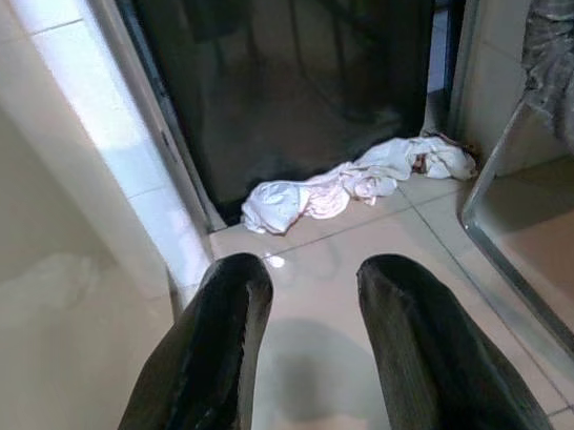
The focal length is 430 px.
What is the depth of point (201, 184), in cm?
98.7
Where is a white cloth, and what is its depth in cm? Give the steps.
Position in the image: (274, 203)
Opposite edges: (243, 214), (461, 149)
Span in the image = sqrt((461 - 243)**2 + (214 - 149)**2) = 227 px
Real span ~ 53.8 cm
Distance from the camera = focal length * real span / span in the image = 430 * 53.8 / 227 = 101.9 cm
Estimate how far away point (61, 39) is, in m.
0.564
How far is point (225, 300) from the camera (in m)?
0.073
